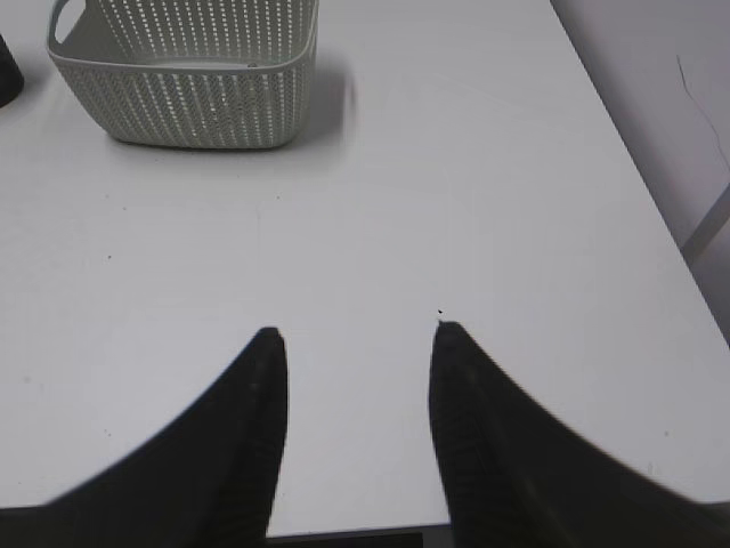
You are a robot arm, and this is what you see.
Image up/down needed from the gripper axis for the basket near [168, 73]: Up.
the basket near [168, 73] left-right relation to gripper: Left.
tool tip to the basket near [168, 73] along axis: 33 centimeters.
